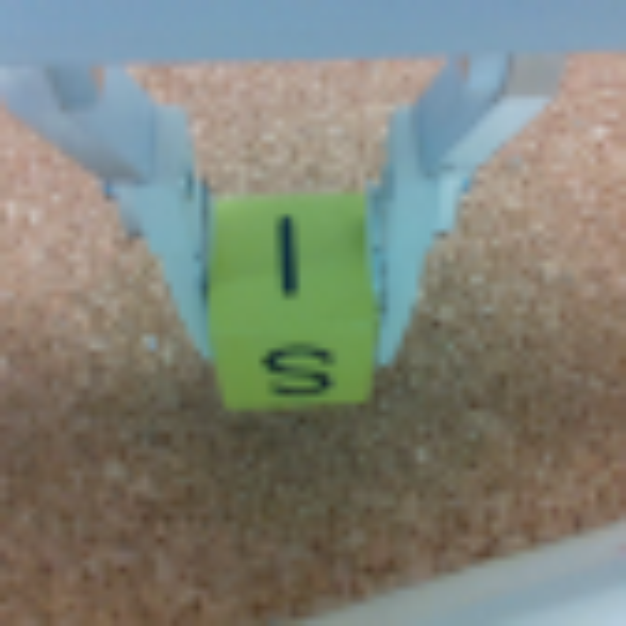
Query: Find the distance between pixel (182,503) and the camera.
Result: 187 millimeters
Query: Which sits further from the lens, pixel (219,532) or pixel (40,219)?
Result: Pixel (40,219)
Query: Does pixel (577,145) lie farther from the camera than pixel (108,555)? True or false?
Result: True
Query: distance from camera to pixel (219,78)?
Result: 262 millimeters
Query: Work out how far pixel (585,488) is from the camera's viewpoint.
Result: 191 millimeters
